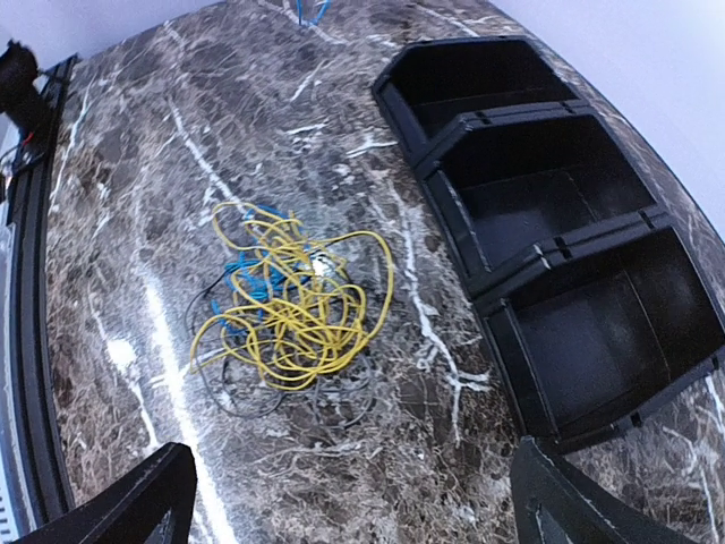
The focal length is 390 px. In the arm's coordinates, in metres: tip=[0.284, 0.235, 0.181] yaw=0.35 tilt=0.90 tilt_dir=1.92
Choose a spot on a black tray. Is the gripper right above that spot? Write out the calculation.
Black tray: pixel (438, 79)
Where the gripper would land: (357, 458)
Offset right in the picture ≈ 0.090 m
Offset up in the picture ≈ 0.346 m
Picture right, in the arm's axes = (cos(yaw), sin(yaw)) = (cos(0.35), sin(0.35)) = (0.939, 0.343)
Picture up, in the arm's axes = (-sin(yaw), cos(yaw)) = (-0.343, 0.939)
Move = offset right · picture right + offset up · picture up = 0.090 · (0.939, 0.343) + 0.346 · (-0.343, 0.939) = (-0.034, 0.356) m
New position = tip + move = (0.284, 0.235) + (-0.034, 0.356) = (0.250, 0.591) m
Length of the move = √((-0.034)² + 0.356²) = 0.358 m
Lined up (within 0.02 m)? 0.358 ≥ 0.02, so no
